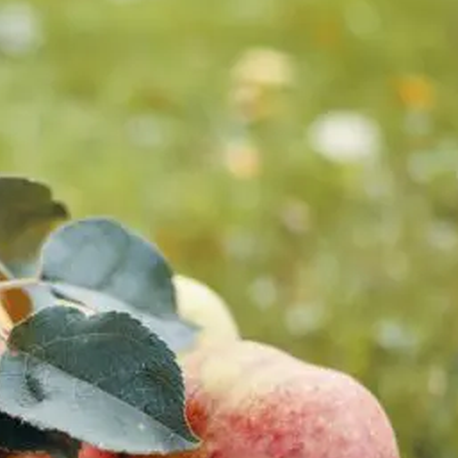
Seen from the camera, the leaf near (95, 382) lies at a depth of 50.0 cm.
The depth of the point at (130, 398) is 49.6 cm.
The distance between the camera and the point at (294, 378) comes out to 52.9 cm.
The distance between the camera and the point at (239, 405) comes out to 52.7 cm.
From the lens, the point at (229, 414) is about 52.6 cm away.
